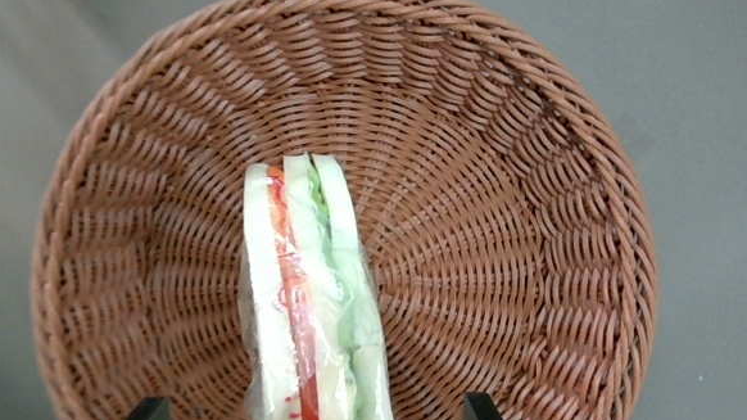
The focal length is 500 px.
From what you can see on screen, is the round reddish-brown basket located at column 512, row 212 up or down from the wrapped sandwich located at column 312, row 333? up
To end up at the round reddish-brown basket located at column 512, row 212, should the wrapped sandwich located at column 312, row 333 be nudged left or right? right
